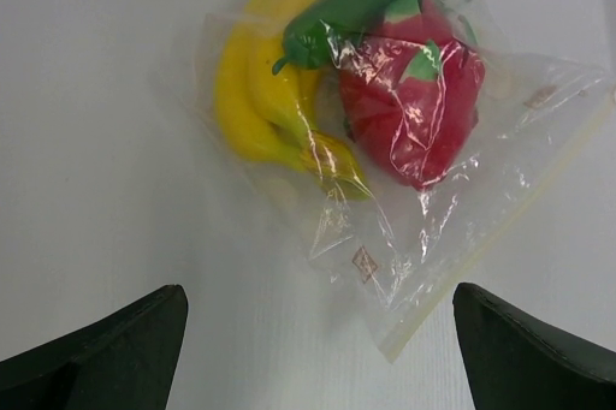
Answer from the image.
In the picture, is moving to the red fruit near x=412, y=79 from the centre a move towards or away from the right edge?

Towards

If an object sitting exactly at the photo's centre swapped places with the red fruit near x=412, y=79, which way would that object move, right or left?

Right

